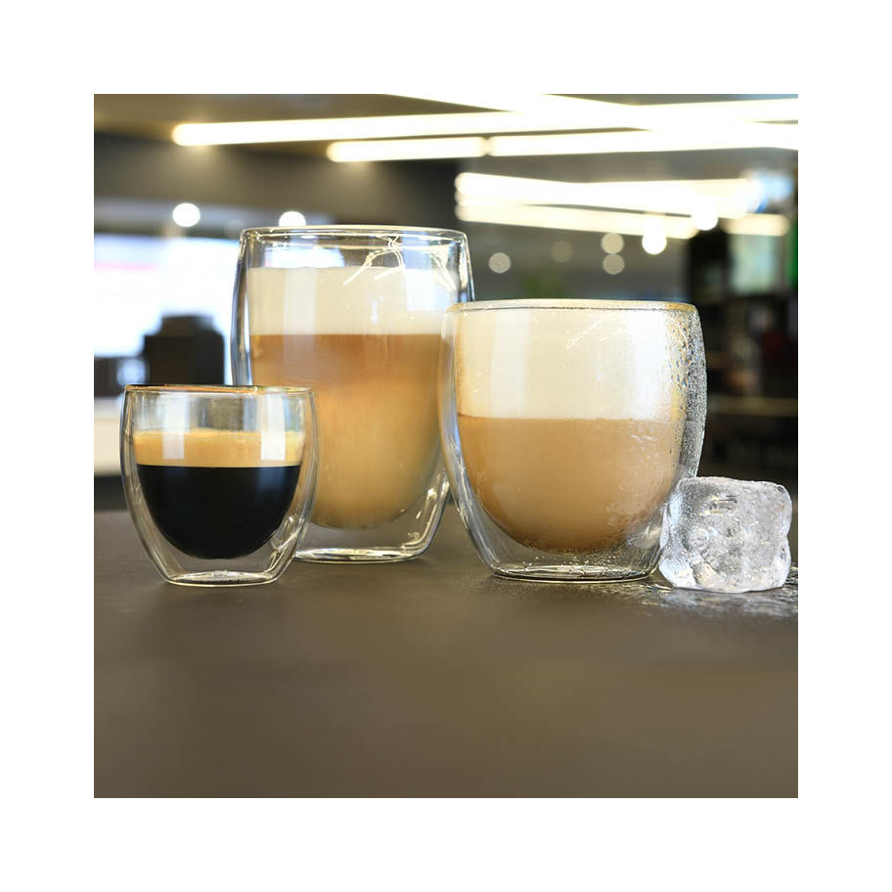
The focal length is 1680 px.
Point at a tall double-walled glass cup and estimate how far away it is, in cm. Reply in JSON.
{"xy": [358, 370], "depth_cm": 61.0}
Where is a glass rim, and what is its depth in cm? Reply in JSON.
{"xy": [569, 305], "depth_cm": 55.8}
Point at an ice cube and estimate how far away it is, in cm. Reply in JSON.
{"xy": [726, 535], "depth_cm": 54.8}
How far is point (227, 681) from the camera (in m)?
0.450
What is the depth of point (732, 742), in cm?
43.7
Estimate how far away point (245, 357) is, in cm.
63.3
